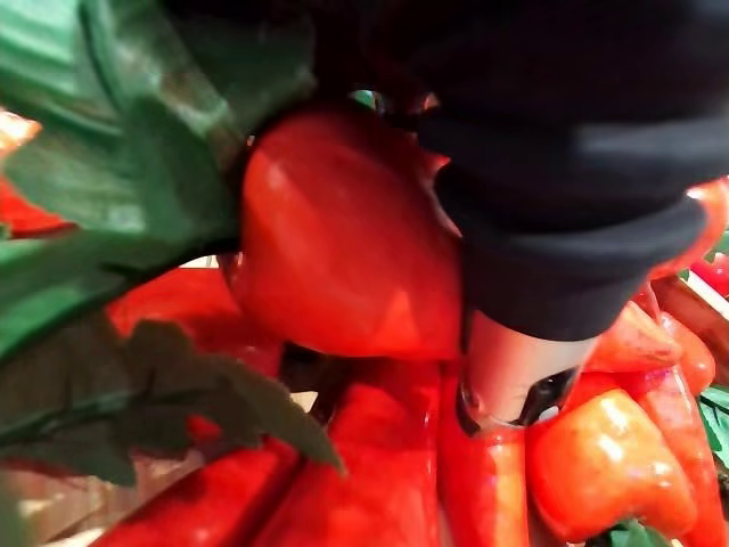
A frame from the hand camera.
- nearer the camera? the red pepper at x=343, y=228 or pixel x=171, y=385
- Pretty sure it's the red pepper at x=343, y=228.
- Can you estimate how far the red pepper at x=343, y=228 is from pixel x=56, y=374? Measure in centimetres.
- It's about 7.0 centimetres.
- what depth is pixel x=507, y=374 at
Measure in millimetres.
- Roughly 70 millimetres.
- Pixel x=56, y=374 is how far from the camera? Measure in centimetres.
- It's roughly 7.2 centimetres from the lens.
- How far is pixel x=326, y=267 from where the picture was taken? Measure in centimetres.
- The camera is 5.6 centimetres from pixel x=326, y=267.
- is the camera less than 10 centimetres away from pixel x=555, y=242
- yep
